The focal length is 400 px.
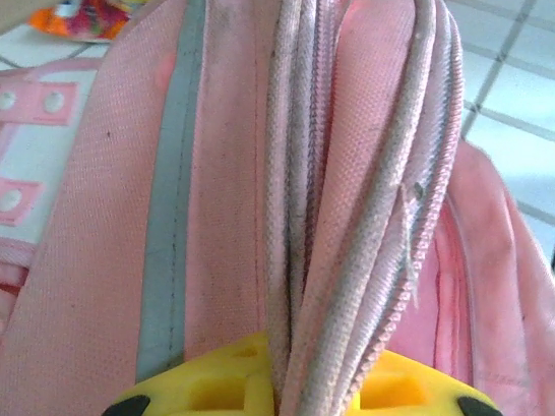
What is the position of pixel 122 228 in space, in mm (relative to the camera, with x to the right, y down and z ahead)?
(-53, 7, 140)

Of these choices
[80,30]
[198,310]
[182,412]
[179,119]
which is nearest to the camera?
[182,412]

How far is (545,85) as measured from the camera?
41.0cm

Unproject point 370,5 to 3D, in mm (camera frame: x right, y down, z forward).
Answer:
(20, -44, 87)

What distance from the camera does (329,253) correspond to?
0.221 ft

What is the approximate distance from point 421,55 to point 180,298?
0.096 meters

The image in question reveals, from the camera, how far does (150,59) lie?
159 mm

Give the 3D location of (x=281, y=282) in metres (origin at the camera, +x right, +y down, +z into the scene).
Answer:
(0.001, 0.013, 0.072)

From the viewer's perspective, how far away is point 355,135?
0.074 meters

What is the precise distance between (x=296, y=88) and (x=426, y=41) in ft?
0.089

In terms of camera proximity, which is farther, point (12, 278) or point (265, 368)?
point (12, 278)

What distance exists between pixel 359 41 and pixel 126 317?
106 mm

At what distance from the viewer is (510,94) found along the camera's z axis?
402 millimetres

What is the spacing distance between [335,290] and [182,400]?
32 mm

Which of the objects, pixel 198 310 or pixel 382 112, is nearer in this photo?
pixel 382 112

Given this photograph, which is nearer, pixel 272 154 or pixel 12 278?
pixel 272 154

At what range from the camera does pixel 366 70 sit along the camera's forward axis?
78 millimetres

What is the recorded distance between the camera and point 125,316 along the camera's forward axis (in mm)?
129

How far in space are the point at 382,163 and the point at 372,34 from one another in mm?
32

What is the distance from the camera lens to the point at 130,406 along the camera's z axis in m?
0.062

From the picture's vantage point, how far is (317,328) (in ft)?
0.201

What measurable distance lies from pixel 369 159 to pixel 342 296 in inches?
1.00

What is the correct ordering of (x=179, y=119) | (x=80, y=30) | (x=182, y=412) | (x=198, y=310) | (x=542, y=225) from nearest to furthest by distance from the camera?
1. (x=182, y=412)
2. (x=198, y=310)
3. (x=179, y=119)
4. (x=542, y=225)
5. (x=80, y=30)
